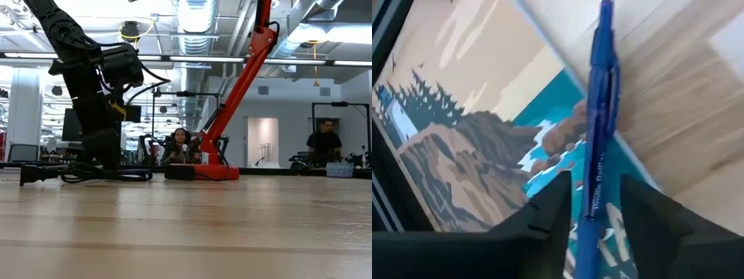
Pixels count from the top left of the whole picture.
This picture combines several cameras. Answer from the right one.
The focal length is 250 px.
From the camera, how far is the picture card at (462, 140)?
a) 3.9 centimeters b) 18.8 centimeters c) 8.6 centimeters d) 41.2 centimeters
b)

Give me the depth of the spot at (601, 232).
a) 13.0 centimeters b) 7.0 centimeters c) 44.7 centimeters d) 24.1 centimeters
a)

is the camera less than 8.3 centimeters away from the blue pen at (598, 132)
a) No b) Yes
a)

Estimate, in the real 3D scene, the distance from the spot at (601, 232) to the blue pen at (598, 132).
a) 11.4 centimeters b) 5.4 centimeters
b)

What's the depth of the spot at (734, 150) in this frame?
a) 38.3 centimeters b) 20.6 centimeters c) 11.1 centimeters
c)

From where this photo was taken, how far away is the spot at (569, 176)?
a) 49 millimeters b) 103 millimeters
b)

